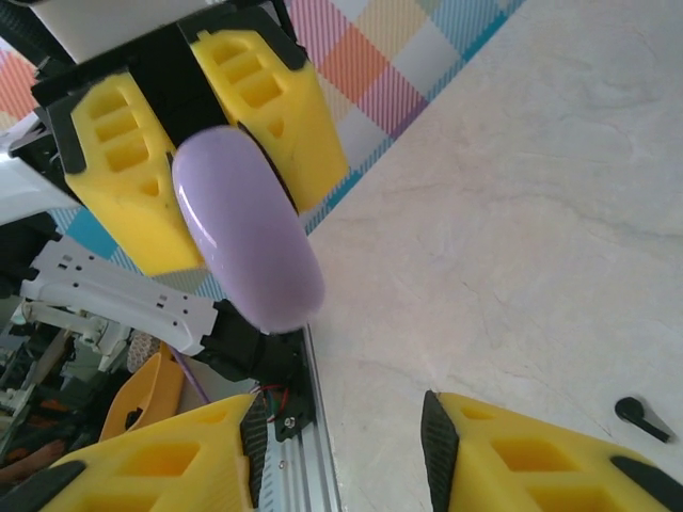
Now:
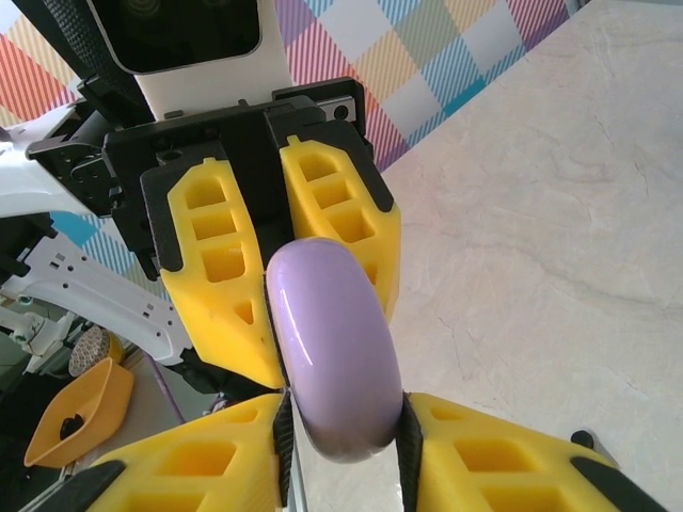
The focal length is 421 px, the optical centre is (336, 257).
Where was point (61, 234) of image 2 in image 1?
[66, 236]
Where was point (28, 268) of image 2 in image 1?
[37, 271]
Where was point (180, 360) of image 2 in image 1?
[202, 347]
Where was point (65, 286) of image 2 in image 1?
[76, 285]
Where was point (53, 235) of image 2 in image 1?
[58, 238]
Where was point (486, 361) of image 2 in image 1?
[515, 325]
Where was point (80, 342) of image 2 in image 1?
[135, 340]
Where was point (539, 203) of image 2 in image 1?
[569, 140]
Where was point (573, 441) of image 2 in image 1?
[618, 411]
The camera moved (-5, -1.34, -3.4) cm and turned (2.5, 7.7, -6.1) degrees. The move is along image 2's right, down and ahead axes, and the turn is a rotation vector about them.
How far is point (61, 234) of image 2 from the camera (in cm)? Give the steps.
Match in image 1: (66, 236)
Lens distortion: small
Corrected for the turn = (66, 236) rotated by (-2.5, -7.7, 6.1) degrees = (-18, 218)
Parallax in x = -18 - 61 = -79 px
Pixels from centre = -18 - 336 = -354 px
Depth = (focal length · move right - pixels from centre · move ahead) / parallax = (421 · (-5) - (-354) · (-3.4)) / (-79) = (-2105 - 1203.6) / (-79) = -3308.6 / (-79) = 41.9 cm
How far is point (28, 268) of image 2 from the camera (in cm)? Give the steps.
Match in image 1: (37, 271)
Lens distortion: small
Corrected for the turn = (37, 271) rotated by (-2.5, -7.7, 6.1) degrees = (-59, 253)
Parallax in x = -59 - 28 = -87 px
Pixels from centre = -59 - 336 = -395 px
Depth = (focal length · move right - pixels from centre · move ahead) / parallax = (421 · (-5) - (-395) · (-3.4)) / (-87) = (-2105 - 1343) / (-87) = -3448 / (-87) = 39.6 cm
